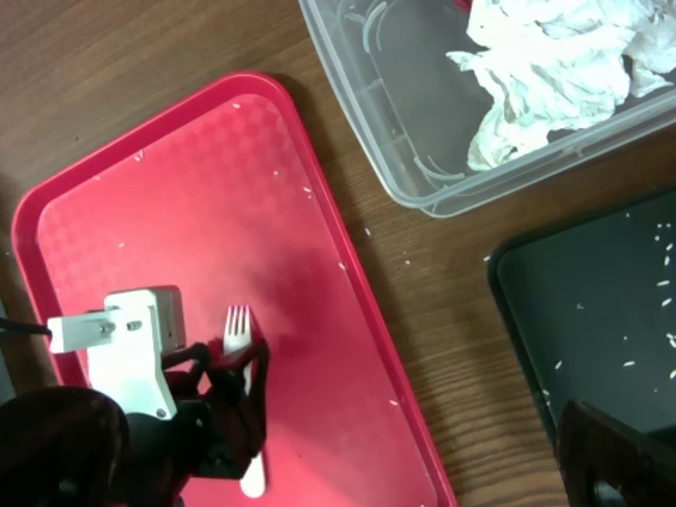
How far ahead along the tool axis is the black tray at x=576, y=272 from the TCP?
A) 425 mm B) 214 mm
B) 214 mm
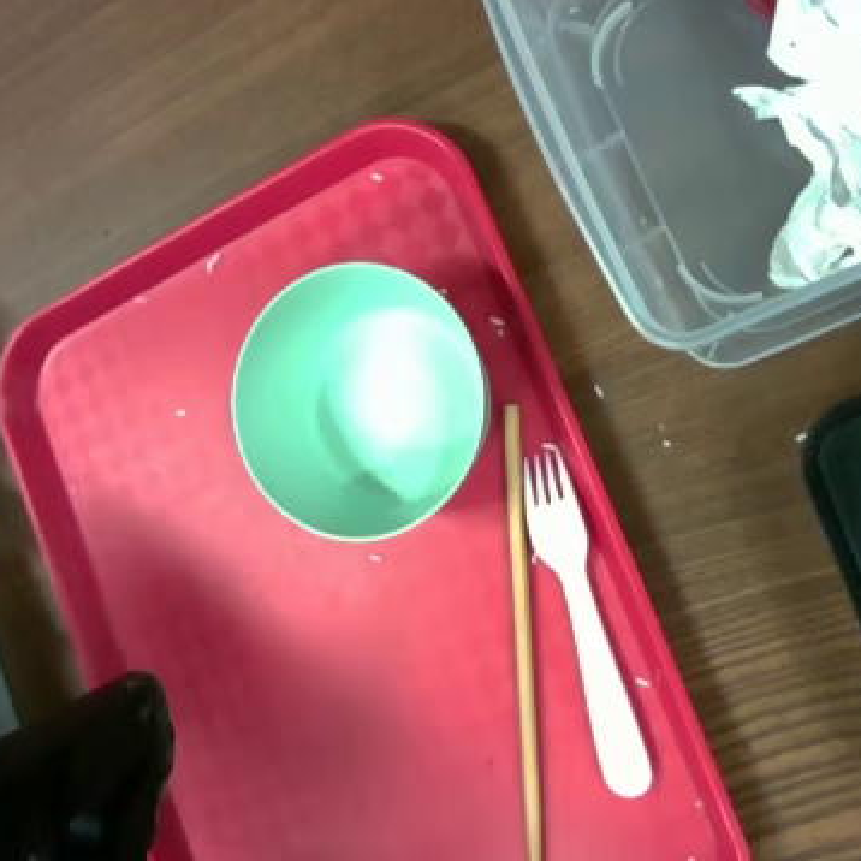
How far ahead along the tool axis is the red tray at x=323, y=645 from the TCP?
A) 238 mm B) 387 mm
A) 238 mm
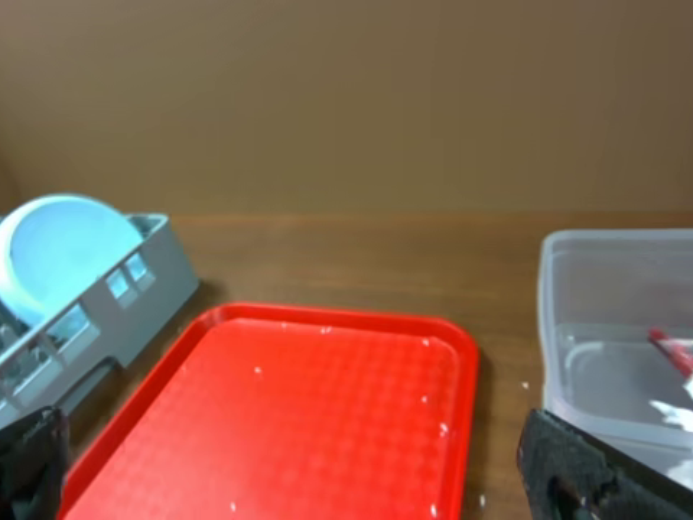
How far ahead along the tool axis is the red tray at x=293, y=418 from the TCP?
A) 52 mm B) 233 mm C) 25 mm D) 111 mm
B) 233 mm
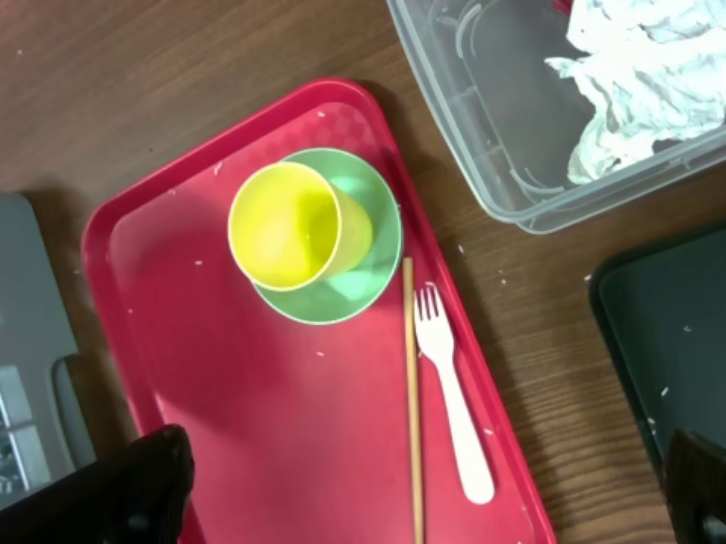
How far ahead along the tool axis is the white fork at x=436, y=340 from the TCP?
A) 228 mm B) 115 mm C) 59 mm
A) 228 mm
